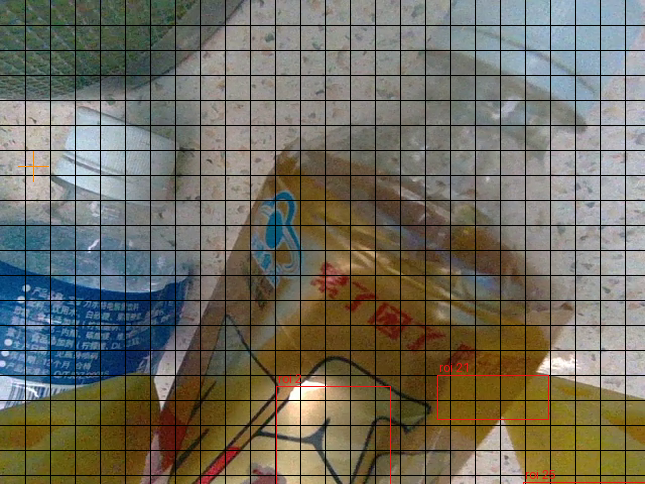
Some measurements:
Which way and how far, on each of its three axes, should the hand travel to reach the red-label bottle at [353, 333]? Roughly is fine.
right by 0.00 m; up by 0.04 m; back by 0.02 m

